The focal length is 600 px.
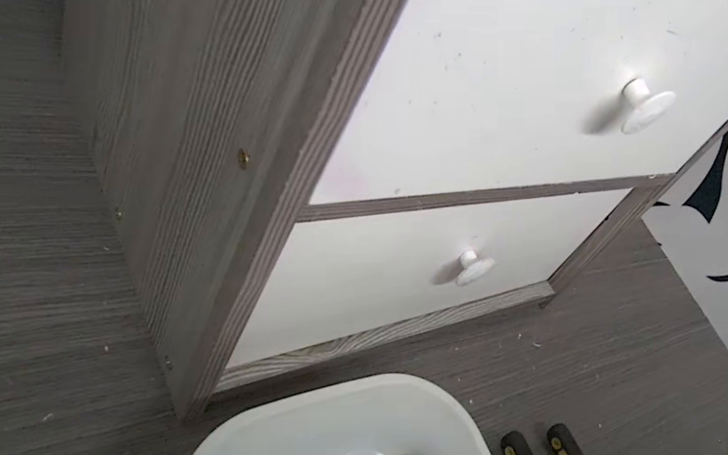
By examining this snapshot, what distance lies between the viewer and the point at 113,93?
1.238 ft

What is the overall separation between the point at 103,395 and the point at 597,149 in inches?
11.32

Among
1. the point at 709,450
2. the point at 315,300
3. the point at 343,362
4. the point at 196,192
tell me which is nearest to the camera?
the point at 196,192

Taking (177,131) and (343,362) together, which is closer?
(177,131)

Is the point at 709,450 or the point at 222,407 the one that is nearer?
the point at 222,407

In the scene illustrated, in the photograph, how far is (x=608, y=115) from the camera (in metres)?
0.29

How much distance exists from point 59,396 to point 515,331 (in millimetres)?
315

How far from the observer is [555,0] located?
202 mm

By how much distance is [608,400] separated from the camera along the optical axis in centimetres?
47.7

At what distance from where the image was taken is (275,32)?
0.22m

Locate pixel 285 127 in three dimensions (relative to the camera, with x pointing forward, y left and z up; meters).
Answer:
(0.216, 0.024, 0.032)

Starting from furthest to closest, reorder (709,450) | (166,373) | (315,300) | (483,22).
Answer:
(709,450) > (166,373) > (315,300) > (483,22)

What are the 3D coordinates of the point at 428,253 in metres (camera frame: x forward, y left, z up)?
(0.337, -0.039, -0.014)

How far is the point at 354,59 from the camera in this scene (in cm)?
18.7

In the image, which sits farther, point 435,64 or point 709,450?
point 709,450

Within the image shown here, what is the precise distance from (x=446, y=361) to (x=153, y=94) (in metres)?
0.25

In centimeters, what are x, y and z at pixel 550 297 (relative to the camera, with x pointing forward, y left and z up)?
(50.3, -16.7, -5.8)

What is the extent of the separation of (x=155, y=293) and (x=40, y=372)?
0.06 metres

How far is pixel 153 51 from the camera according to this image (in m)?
0.32

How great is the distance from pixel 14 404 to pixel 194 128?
158mm

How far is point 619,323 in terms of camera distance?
21.58 inches

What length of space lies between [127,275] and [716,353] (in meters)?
0.57

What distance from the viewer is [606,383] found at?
489 millimetres
